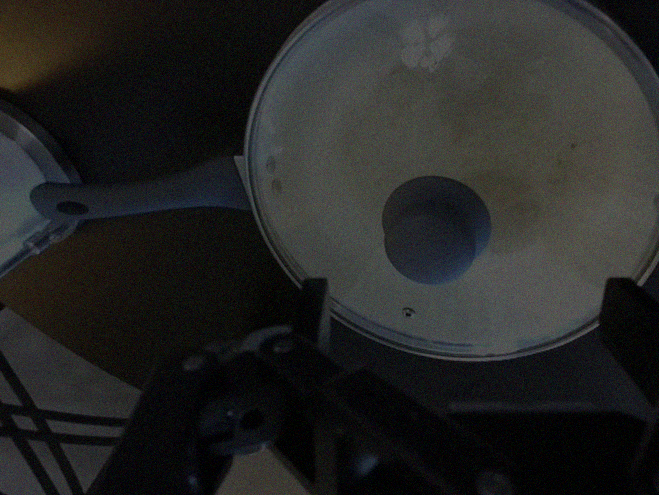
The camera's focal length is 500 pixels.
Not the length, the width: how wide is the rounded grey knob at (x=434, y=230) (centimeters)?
6.4 cm
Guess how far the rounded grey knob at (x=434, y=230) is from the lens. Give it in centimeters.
27.6 cm
